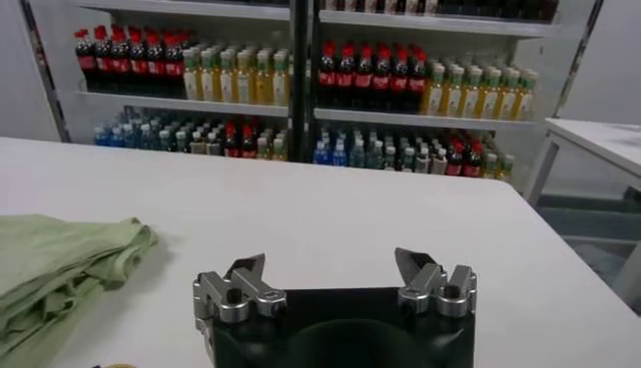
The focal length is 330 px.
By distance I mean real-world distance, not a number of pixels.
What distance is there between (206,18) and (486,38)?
127.2 cm

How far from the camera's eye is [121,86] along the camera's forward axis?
1380 millimetres

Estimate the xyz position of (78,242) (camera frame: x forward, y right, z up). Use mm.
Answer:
(391, -292, -65)

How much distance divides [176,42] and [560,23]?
145.8 cm

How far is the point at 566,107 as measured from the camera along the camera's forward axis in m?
1.844

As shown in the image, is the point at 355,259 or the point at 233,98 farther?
the point at 233,98

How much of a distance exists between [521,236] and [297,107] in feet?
3.084

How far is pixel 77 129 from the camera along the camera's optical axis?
4.706 ft

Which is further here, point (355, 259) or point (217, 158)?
point (217, 158)

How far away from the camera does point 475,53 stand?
1519mm

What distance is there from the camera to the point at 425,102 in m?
1.341

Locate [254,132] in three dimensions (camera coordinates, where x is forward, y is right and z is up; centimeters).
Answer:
(146.4, -30.5, 24.4)

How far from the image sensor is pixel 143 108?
164.0 cm

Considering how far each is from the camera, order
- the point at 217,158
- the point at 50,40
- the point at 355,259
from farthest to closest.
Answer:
the point at 50,40 > the point at 217,158 > the point at 355,259

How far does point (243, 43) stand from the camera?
1.480 metres

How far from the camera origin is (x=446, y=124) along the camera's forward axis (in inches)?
52.93

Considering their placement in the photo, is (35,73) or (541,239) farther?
(35,73)

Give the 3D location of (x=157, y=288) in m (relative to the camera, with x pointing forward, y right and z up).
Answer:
(0.376, -0.189, -0.114)

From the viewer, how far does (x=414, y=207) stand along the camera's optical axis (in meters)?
0.569

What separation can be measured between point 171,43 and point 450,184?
4.017 feet

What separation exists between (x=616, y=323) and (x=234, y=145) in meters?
1.325

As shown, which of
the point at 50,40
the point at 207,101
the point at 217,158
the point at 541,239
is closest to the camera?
the point at 541,239

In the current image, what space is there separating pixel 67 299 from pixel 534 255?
58.5 centimetres
